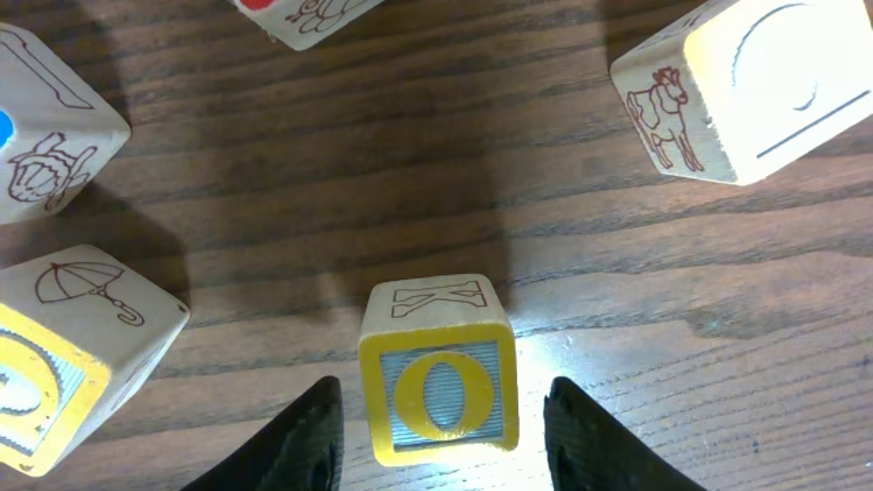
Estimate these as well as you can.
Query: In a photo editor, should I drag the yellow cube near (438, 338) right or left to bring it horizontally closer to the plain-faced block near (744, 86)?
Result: right
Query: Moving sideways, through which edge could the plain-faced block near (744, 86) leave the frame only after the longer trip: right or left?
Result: left
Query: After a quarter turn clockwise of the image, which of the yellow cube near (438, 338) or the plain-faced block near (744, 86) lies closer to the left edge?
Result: the yellow cube
